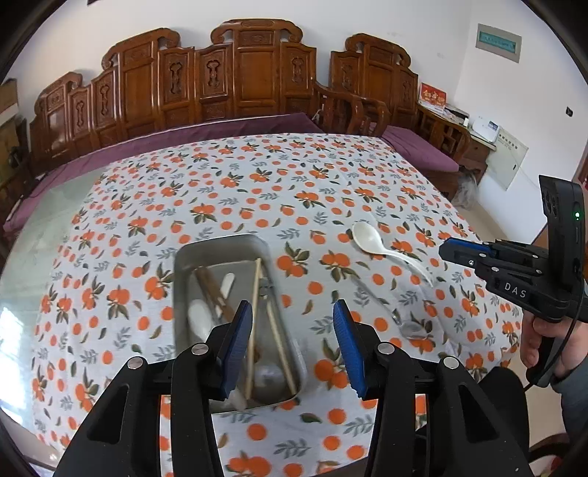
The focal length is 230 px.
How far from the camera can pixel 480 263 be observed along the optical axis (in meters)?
0.152

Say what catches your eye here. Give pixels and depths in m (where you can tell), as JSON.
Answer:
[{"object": "white ceramic spoon", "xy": [371, 240], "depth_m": 0.360}, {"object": "cabinet", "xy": [475, 153], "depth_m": 1.146}, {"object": "bare glass strip", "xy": [48, 213]}, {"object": "metal spoon", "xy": [408, 327], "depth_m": 0.281}, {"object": "metal tray", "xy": [182, 264], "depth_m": 0.278}]

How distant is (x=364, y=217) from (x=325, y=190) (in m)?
0.105

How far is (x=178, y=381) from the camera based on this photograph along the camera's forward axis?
61mm

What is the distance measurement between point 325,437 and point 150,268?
34.1cm

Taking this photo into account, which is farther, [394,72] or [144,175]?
[394,72]

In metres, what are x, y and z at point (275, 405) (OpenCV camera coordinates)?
(-0.020, 0.173, 0.207)

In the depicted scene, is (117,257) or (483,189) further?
(483,189)

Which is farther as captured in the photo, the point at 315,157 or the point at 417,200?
the point at 315,157

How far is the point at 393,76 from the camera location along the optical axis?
111.7 cm

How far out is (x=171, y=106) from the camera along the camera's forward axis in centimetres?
95.8

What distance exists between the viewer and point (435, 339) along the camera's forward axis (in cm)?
26.7

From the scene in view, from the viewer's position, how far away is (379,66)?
1062 millimetres

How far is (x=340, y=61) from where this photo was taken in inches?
40.62

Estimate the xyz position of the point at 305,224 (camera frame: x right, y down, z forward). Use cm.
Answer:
(2.1, -4.5, 39.9)

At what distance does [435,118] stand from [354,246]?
4.715 ft

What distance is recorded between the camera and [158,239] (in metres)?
0.348

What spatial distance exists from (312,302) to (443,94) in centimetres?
197.0
